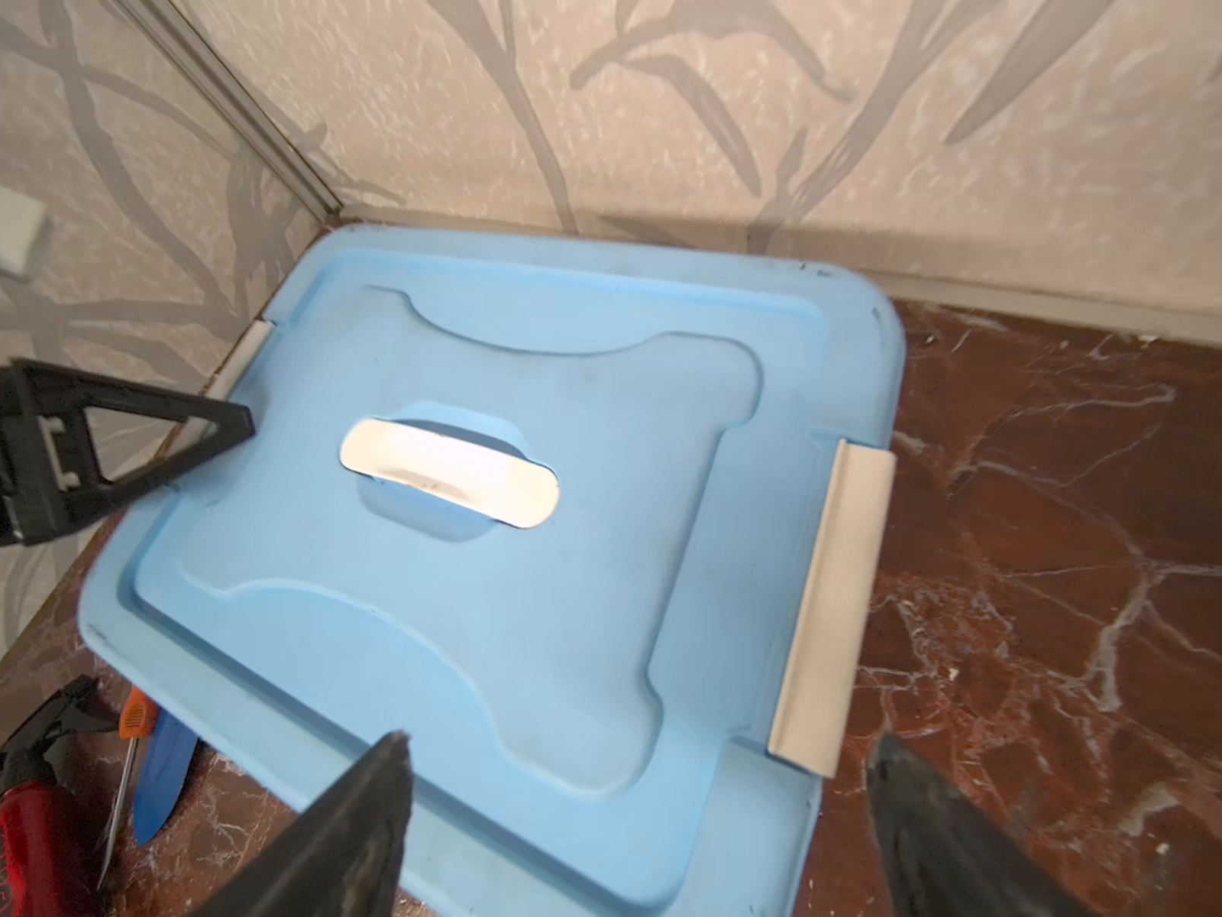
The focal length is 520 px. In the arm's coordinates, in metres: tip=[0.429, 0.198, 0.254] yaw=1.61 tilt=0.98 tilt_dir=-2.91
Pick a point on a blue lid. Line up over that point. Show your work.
Blue lid: pixel (318, 609)
Where the gripper would land: (694, 755)
Error right in the image ≈ -0.156 m
Error up in the image ≈ 0.052 m
Image right, in the arm's axes = (cos(yaw), sin(yaw)) = (cos(1.61), sin(1.61)) = (-0.039, 0.999)
Image up, in the arm's axes = (-sin(yaw), cos(yaw)) = (-0.999, -0.039)
Move = error right · image right + error up · image up = -0.156 · (-0.039, 0.999) + 0.052 · (-0.999, -0.039) = (-0.046, -0.158) m
Target = tip + move = (0.429, 0.198) + (-0.046, -0.158) = (0.383, 0.040) m
Distance to move = √((-0.046)² + (-0.158)²) = 0.165 m
Lined up before the move (within 0.02 m)? 0.165 ≥ 0.02, so no
